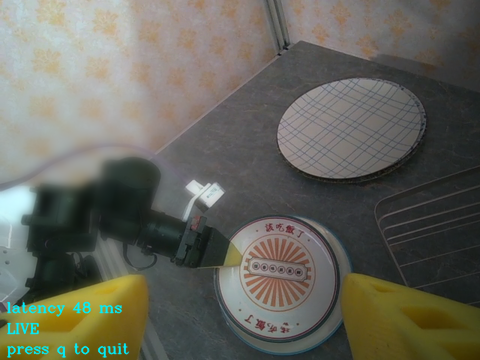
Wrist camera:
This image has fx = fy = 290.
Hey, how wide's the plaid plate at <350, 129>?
About 10.3 in
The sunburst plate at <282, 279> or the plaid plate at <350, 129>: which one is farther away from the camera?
The plaid plate
